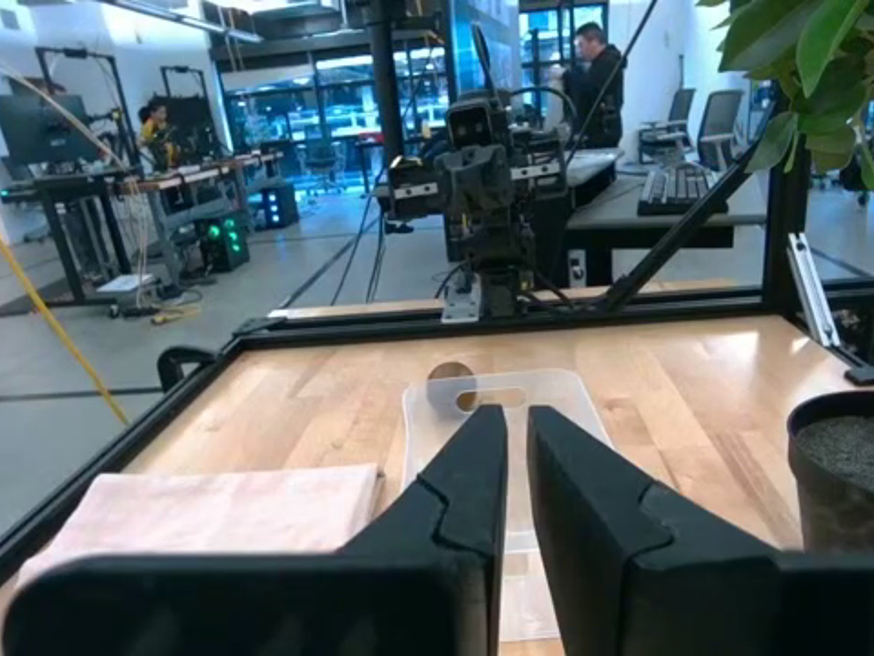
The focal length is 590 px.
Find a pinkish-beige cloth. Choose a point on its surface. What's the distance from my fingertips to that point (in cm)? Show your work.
Where the fingertips would meet: at (520, 437), depth ≈ 11.0 cm
Pinkish-beige cloth: at (292, 511), depth ≈ 43.7 cm
Ahead = object depth - fingertip depth = 43.7 - 11.0 = 32.7 cm
Right of the fingertips ≈ -13.9 cm
Down from the fingertips ≈ 11.3 cm
Straight-line distance = √(ahead² + right² + down²) = √(32.7² + (-13.9)² + 11.3²) = 37.3 cm
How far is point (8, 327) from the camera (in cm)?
379.7
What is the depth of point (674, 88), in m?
4.669
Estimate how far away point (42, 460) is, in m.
2.137
